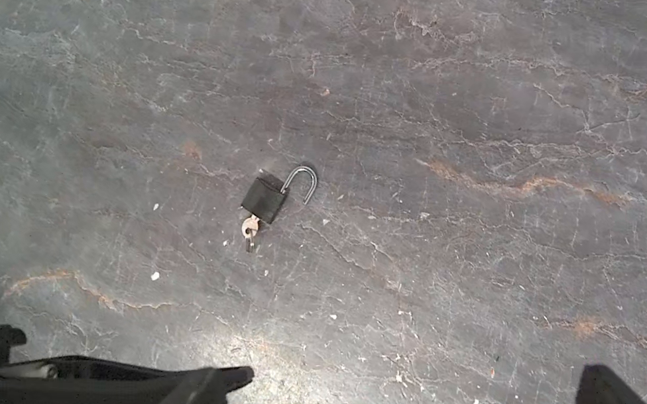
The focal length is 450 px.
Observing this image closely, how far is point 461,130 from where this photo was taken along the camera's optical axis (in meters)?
0.377

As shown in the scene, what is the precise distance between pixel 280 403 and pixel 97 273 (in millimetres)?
209

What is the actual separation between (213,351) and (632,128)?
16.01 inches

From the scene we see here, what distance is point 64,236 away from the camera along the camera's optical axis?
0.489 meters

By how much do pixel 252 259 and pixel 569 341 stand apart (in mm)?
277

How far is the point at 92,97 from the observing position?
1.620ft

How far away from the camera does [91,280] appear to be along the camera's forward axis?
47.6cm

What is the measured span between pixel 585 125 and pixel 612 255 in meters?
0.104

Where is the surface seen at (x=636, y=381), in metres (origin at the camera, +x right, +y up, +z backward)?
(0.243, -0.131, -0.325)

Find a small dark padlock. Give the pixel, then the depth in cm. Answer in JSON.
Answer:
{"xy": [264, 201], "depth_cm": 41.7}

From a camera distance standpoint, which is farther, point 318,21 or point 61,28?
point 61,28

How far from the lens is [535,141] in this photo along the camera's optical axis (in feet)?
1.169

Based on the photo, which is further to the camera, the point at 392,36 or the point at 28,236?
the point at 28,236

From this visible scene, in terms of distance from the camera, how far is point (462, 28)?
1.251ft

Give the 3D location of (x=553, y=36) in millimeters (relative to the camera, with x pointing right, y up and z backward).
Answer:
(205, 138, -356)

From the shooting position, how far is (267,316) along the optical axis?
42.0 cm

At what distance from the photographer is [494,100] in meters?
0.369
